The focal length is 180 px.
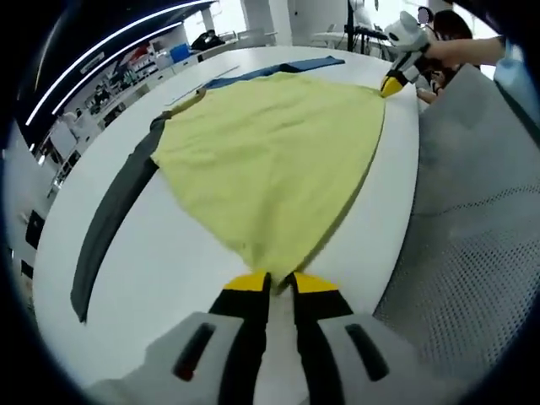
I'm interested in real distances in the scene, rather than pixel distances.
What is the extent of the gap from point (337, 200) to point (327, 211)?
0.015 meters

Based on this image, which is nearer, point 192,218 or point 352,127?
point 192,218

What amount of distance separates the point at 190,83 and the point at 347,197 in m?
0.653

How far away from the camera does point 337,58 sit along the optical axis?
0.454 m

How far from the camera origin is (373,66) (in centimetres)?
40.2

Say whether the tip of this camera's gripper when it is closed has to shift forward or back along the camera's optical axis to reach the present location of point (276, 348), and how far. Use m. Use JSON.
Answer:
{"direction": "back", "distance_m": 0.033}

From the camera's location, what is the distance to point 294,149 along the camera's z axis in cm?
19.0

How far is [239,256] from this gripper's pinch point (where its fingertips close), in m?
0.031

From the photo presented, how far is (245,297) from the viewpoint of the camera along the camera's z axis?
81mm

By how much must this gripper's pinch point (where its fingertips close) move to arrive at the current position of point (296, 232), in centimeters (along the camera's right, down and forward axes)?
(1.7, -2.3, 1.4)

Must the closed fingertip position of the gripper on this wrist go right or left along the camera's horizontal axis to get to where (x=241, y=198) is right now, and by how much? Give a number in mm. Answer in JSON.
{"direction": "left", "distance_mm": 31}

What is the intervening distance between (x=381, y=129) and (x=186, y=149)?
274 mm

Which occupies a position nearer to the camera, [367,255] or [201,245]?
[367,255]

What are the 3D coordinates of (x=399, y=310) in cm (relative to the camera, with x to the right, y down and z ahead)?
(9.2, 8.6, 9.0)

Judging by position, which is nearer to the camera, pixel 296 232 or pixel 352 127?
pixel 296 232

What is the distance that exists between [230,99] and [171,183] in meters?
0.205

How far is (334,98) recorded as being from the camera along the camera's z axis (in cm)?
25.4

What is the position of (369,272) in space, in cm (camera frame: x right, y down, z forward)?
(6.9, 5.7, 11.4)

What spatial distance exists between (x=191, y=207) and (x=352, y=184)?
6.30 inches

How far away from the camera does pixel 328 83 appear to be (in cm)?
30.1

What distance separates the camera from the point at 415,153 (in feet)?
0.564

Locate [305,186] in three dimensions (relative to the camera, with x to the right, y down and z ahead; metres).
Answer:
(0.025, -0.010, 0.161)

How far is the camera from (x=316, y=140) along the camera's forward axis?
0.196 meters

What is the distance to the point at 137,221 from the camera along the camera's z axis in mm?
169

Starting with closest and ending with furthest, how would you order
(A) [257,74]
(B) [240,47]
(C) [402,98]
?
1. (C) [402,98]
2. (A) [257,74]
3. (B) [240,47]

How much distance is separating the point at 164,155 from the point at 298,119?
20.0 cm

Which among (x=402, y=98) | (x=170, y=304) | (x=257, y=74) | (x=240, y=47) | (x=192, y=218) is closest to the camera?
(x=170, y=304)
